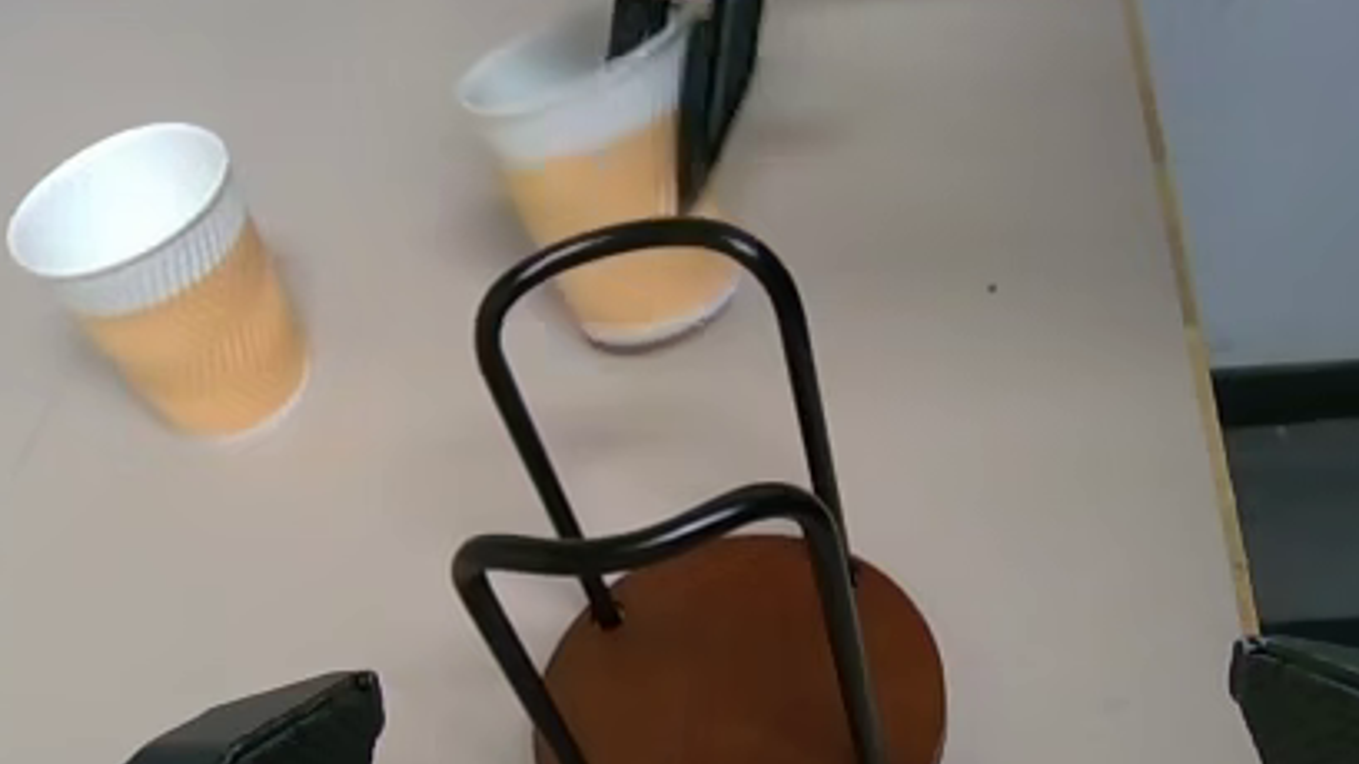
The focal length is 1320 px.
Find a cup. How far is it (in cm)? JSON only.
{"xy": [204, 310], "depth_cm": 38.8}
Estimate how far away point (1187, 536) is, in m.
0.319
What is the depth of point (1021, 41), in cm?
44.3
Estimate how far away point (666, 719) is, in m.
0.314
